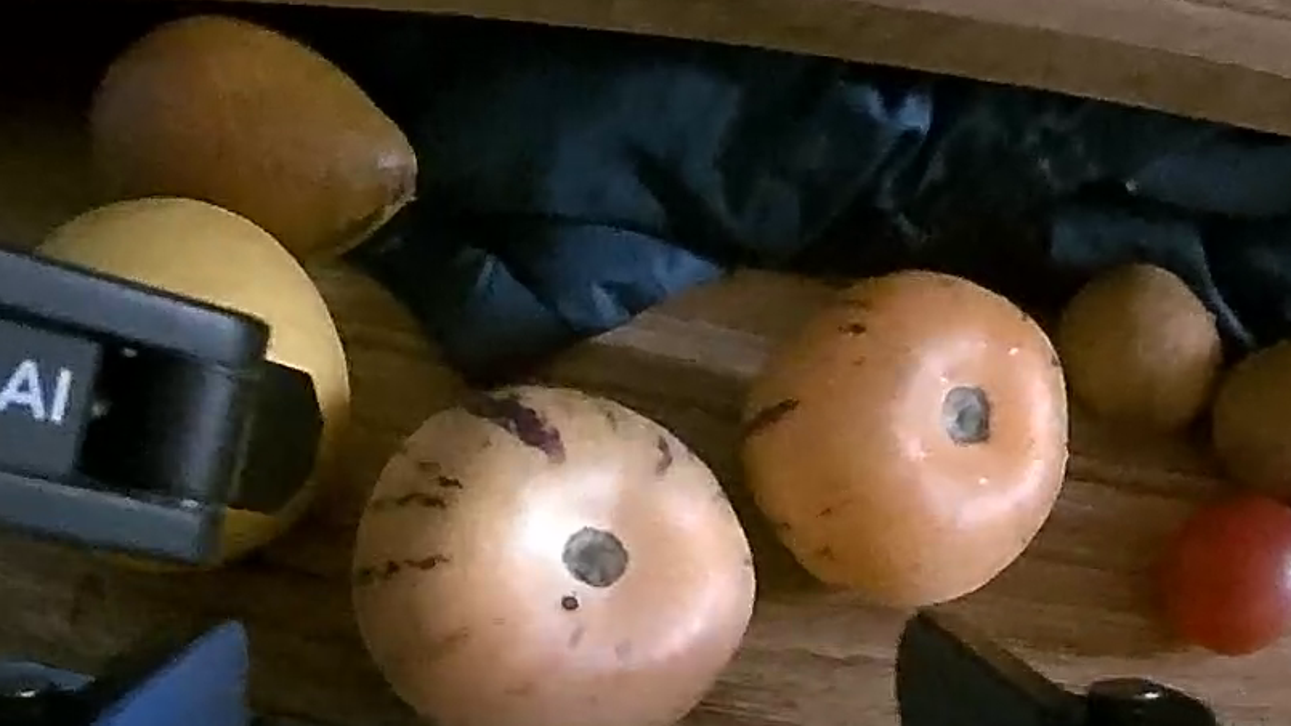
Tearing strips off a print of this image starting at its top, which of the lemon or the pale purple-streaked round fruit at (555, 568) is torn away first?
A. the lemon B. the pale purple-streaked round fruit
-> A
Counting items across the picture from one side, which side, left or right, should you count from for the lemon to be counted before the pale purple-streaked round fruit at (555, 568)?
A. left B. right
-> A
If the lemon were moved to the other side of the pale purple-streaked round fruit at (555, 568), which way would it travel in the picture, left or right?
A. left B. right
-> B
